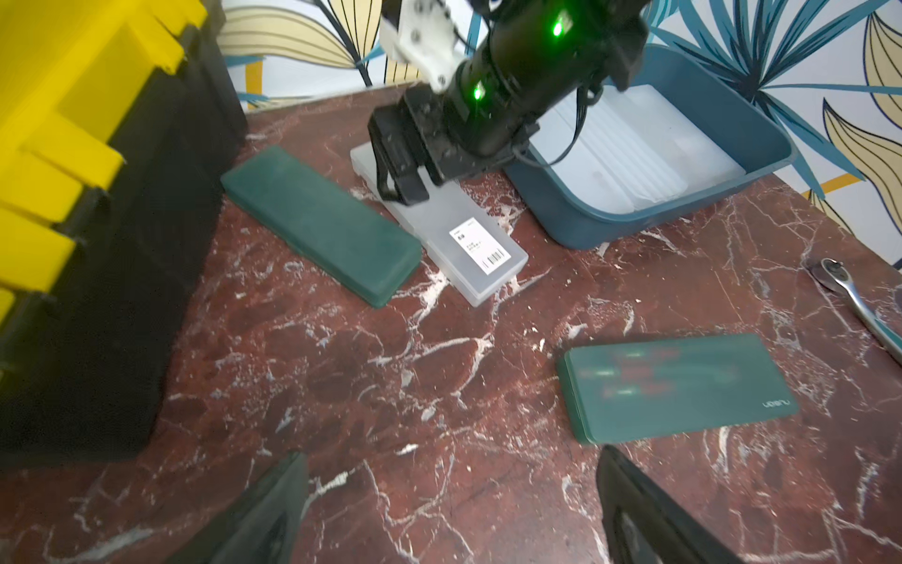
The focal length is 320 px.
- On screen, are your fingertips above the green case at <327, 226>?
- No.
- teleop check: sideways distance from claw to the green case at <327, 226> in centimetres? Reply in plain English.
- The left/right gap between the gripper fingers and the green case at <327, 226> measures 11.4 centimetres to the left.
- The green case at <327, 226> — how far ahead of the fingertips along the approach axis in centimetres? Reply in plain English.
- In the gripper's forward direction, the gap from the tips to the green case at <327, 226> measures 22.0 centimetres.
